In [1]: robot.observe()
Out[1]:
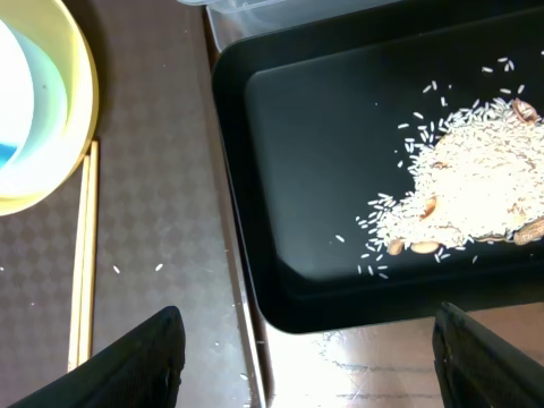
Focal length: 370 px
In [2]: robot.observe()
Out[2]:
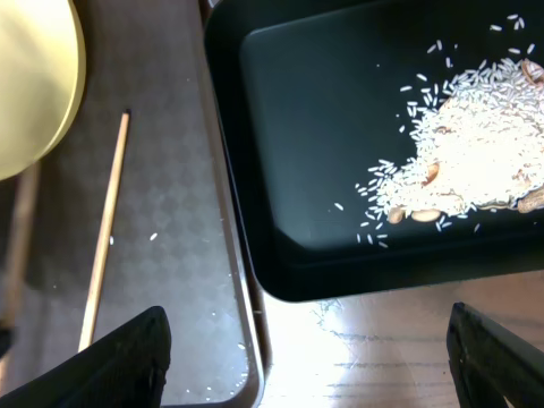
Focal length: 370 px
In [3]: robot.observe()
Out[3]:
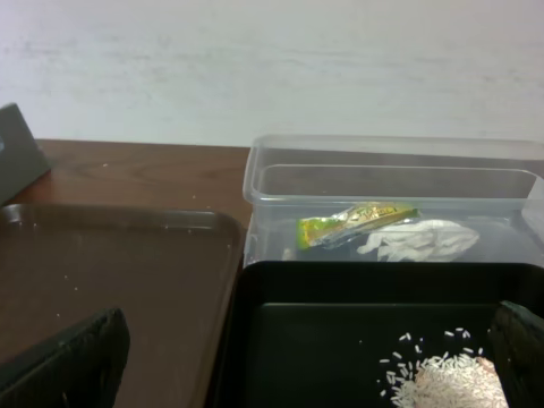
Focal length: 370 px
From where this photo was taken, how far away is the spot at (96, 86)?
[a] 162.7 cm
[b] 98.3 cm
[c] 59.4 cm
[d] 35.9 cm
c
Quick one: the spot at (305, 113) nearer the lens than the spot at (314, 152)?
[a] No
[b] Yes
a
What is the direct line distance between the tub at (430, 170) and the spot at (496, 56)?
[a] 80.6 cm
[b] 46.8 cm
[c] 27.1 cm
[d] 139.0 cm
c
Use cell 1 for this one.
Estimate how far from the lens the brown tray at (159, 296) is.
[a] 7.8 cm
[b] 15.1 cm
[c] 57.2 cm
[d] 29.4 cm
d
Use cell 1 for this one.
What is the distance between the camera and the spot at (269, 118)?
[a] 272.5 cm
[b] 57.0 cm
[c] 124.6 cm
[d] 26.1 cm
d
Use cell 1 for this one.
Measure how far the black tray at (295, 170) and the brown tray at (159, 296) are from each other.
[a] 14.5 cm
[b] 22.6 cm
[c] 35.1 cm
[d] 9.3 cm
a
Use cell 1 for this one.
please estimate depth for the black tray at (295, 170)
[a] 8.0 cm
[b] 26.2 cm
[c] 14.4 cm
b
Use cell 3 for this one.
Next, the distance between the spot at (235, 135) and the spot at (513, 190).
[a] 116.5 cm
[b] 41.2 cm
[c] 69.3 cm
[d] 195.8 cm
b
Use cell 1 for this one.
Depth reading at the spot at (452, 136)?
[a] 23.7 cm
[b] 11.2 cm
a
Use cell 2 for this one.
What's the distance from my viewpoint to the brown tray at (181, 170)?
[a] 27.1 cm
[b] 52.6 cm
a
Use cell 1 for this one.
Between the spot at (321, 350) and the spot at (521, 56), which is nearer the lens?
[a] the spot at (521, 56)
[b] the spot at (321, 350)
a
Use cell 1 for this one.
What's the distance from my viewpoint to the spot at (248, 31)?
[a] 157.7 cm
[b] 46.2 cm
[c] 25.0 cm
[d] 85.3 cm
c
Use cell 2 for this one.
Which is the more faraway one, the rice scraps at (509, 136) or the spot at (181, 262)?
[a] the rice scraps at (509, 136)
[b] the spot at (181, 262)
b
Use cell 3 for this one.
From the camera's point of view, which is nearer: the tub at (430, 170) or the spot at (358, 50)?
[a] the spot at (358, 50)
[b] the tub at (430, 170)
b
